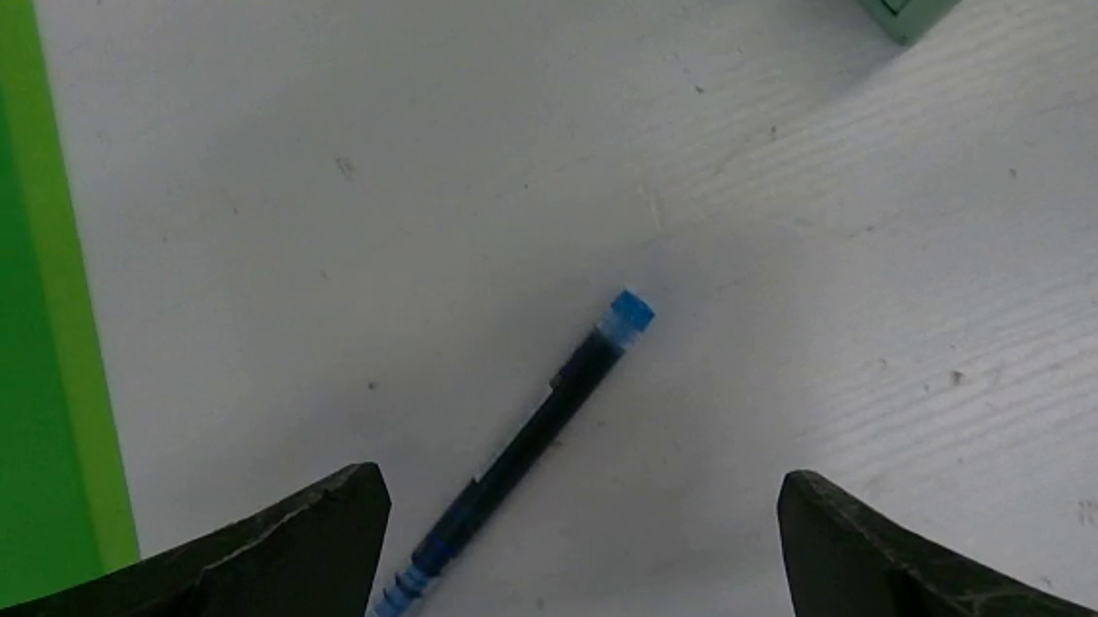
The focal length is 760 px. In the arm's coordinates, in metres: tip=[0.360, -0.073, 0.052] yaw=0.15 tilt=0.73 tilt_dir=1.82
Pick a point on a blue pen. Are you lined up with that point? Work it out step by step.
Blue pen: pixel (544, 423)
Going straight down, the gripper lands at: (598, 447)
Error right in the image ≈ -0.012 m
Error up in the image ≈ 0.007 m
Image right, in the arm's axes = (cos(yaw), sin(yaw)) = (cos(0.15), sin(0.15)) = (0.989, 0.149)
Image up, in the arm's axes = (-sin(yaw), cos(yaw)) = (-0.149, 0.989)
Move = error right · image right + error up · image up = -0.012 · (0.989, 0.149) + 0.007 · (-0.149, 0.989) = (-0.013, 0.005) m
Goal = tip + move = (0.360, -0.073) + (-0.013, 0.005) = (0.347, -0.068) m
Length of the move = √((-0.013)² + 0.005²) = 0.014 m
Lined up (within 0.02 m)? 0.014 < 0.02, so yes
